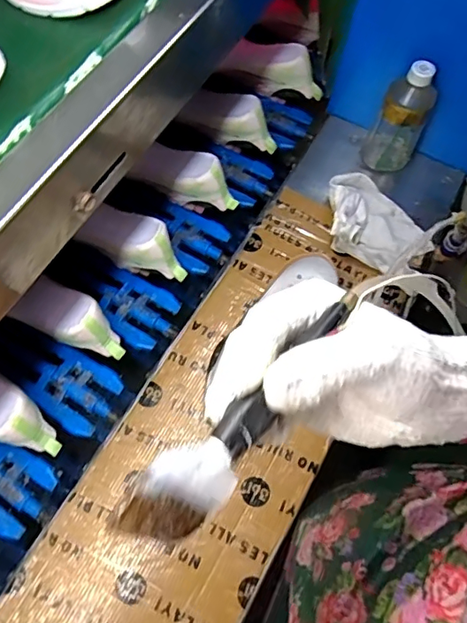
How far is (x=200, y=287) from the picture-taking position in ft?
3.130

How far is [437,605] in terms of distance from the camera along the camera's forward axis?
36.3 centimetres

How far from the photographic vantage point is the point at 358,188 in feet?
2.501

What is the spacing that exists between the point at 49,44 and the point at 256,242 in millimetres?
420

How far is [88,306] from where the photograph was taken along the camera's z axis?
647 millimetres

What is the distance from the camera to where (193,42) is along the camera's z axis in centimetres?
71.3

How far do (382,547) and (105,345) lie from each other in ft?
1.298

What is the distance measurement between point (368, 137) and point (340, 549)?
1.972 ft

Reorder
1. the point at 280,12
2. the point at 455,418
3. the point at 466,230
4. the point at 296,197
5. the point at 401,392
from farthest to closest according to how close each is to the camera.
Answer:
the point at 280,12 > the point at 296,197 > the point at 466,230 > the point at 455,418 > the point at 401,392

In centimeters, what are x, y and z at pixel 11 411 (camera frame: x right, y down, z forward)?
(-25.9, 11.5, 59.7)

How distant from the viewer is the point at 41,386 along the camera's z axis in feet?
2.271

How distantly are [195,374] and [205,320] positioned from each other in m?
0.075

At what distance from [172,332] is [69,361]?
14.7cm

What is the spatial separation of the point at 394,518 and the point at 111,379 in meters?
0.392

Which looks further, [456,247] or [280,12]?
[280,12]

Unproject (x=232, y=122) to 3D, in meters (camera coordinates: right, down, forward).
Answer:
(-0.002, -0.293, 0.778)

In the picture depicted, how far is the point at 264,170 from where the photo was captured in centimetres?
83.7

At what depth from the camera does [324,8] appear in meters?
0.764

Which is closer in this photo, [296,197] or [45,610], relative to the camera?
[45,610]

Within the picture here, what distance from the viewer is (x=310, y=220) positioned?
2.514 feet

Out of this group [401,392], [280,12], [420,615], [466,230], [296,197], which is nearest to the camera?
[401,392]

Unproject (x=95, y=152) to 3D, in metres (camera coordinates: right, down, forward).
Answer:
(-0.207, -0.238, 0.743)
